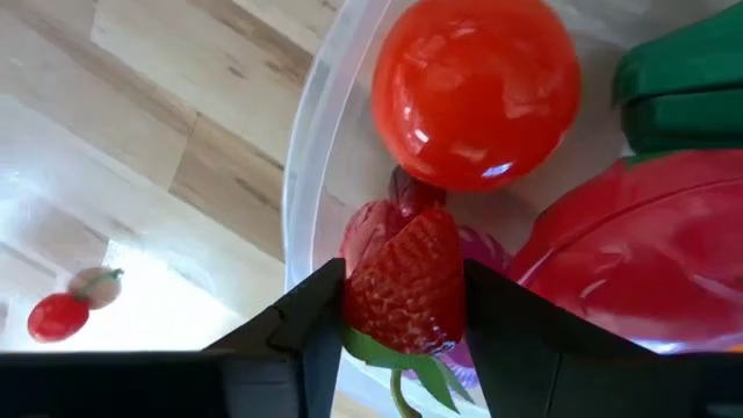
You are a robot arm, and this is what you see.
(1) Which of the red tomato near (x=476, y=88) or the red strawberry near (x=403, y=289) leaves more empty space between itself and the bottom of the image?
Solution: the red tomato
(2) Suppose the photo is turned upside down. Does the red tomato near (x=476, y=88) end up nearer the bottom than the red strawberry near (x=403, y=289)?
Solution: yes
